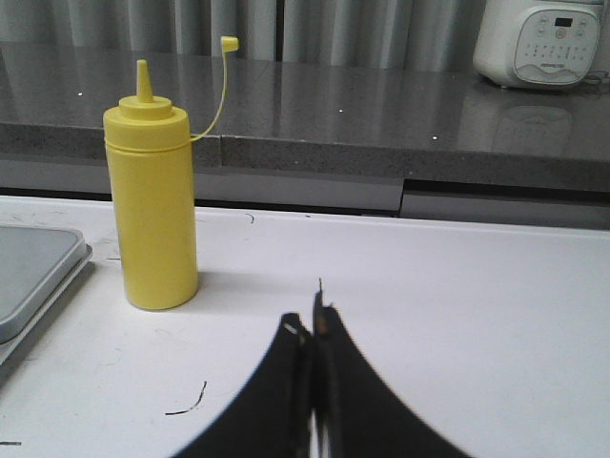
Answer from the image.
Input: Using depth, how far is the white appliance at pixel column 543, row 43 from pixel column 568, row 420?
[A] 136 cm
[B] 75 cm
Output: B
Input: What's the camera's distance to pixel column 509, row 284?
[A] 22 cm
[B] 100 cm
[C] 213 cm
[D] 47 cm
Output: D
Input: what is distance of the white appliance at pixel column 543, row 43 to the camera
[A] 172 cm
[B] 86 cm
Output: B
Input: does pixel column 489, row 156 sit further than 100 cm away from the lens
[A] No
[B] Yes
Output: A
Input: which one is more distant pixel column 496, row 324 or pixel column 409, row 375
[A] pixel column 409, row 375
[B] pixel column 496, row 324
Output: B
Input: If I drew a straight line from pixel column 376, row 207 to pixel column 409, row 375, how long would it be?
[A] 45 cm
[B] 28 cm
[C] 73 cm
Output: B
